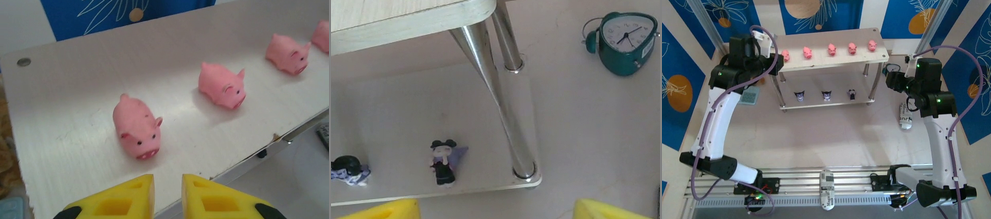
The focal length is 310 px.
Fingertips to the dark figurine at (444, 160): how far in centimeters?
29.3 cm

